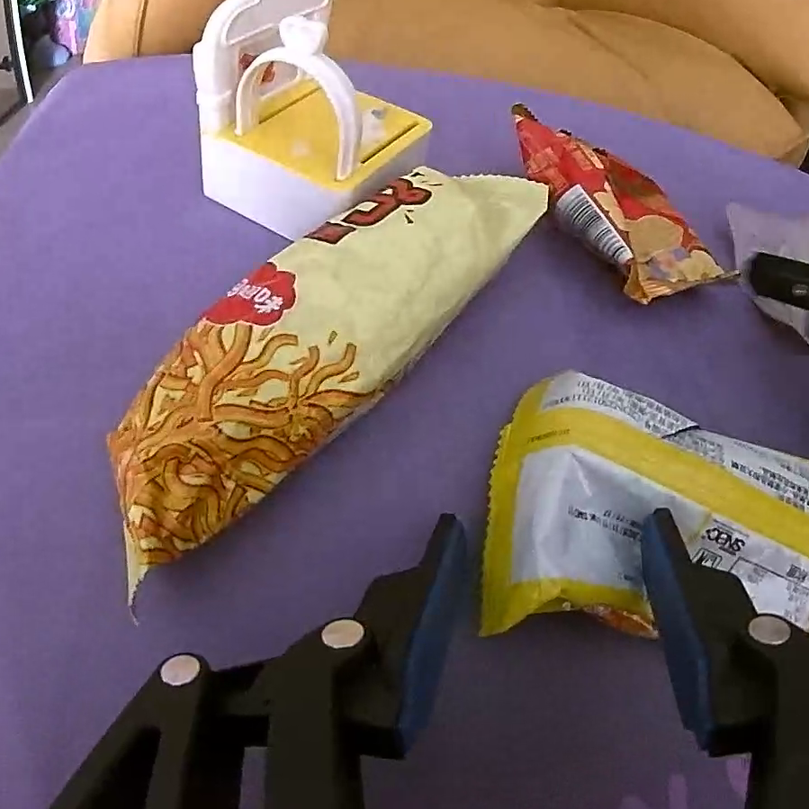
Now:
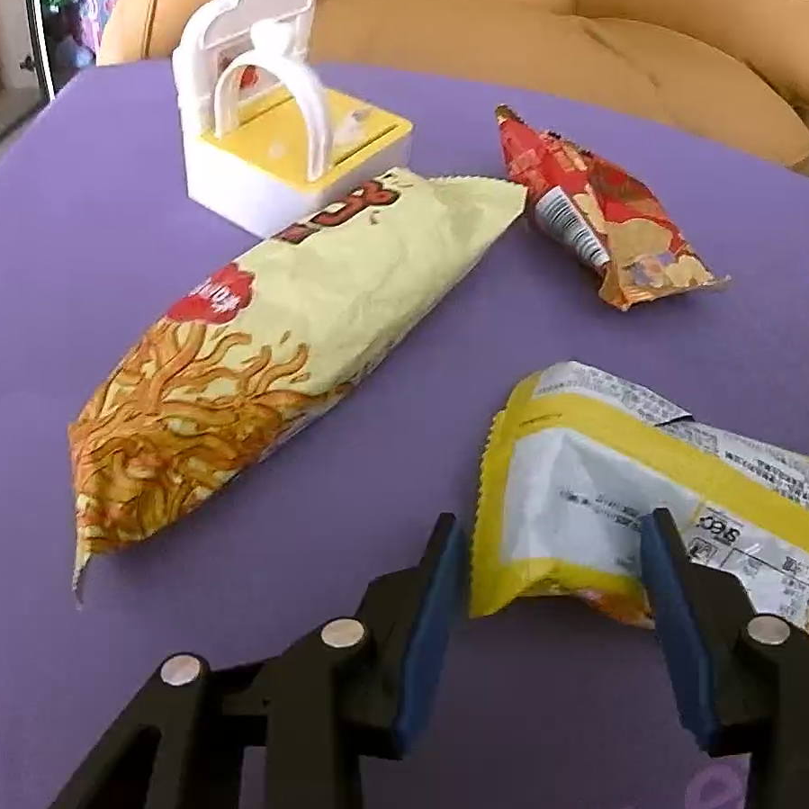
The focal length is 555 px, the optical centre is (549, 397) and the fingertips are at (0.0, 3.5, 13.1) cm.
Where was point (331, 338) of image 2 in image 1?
[377, 337]
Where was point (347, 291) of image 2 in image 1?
[390, 289]
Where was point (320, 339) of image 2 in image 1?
[366, 338]
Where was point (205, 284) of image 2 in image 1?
[243, 285]
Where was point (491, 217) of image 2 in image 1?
[518, 215]
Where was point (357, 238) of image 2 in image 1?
[395, 237]
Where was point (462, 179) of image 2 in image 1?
[485, 177]
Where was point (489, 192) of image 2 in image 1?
[513, 190]
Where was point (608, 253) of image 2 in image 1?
[631, 249]
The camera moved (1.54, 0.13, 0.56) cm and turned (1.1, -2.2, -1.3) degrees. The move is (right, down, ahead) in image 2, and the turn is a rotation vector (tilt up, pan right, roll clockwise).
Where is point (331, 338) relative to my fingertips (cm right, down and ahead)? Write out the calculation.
In image 1: (377, 337)
Lens distortion: too large to triangulate
Depth ≈ 12.0 cm
Right of the camera ≈ -5.0 cm
Down from the camera ≈ -1.4 cm
Offset = (right, down, depth) - fingertips = (-5.0, -1.4, 12.0) - (0.0, 3.5, 13.1) = (-5.0, -4.9, -1.1) cm
Between the fingers? no
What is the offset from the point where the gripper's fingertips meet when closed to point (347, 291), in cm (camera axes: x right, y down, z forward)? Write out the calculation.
In image 1: (390, 289)
Lens distortion: small
Without the rotation = (390, 289) rotated by (-1.1, 2.2, 1.3) degrees = (416, 298)
Parallax in x = 416 - 347 = 69 px
Pixels from centre = 416 - 549 = -133 px
Depth = (focal length × move right - pixels from centre × move ahead) / parallax = (555 × 1.54 - (-133) × 0.56) / 69 = (854.7 - (-74.48)) / 69 = 929.18 / 69 = 13.5 cm
Right of the camera ≈ -5.2 cm
Down from the camera ≈ -2.8 cm
Offset = (right, down, depth) - fingertips = (-5.2, -2.8, 13.5) - (0.0, 3.5, 13.1) = (-5.2, -6.3, 0.4) cm
Between the fingers? no
